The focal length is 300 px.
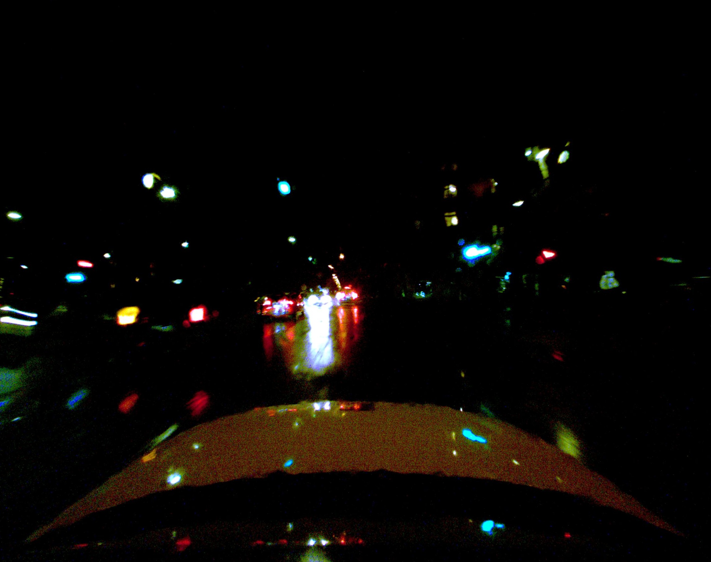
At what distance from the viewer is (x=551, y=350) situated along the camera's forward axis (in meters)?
6.48

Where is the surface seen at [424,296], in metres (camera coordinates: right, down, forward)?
(8.88, 2.01, 40.25)

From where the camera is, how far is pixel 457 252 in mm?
38920

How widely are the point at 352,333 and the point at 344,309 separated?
2324cm

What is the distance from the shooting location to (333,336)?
8.80 metres

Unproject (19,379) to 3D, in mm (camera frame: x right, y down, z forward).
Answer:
(-6321, 1818, 5500)

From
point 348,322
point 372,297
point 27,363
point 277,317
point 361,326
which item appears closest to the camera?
point 27,363

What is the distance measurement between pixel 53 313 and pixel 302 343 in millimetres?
11132

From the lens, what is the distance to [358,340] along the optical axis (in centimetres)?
842

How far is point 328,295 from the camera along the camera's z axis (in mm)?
36872

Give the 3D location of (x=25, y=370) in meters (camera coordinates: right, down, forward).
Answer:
(-6.97, 1.87, 6.18)

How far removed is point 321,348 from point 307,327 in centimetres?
344

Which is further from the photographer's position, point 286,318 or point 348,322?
point 286,318

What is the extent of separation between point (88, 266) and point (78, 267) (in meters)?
0.35

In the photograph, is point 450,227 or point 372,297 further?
point 372,297

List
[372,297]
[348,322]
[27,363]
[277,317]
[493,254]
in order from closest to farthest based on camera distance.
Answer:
1. [27,363]
2. [348,322]
3. [277,317]
4. [493,254]
5. [372,297]

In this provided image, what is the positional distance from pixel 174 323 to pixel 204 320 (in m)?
0.63

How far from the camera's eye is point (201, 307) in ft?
22.7

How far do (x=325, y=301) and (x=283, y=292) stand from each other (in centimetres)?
2054

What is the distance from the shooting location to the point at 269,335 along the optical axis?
1611cm

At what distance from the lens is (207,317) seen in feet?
23.3

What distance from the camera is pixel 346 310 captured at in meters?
32.8
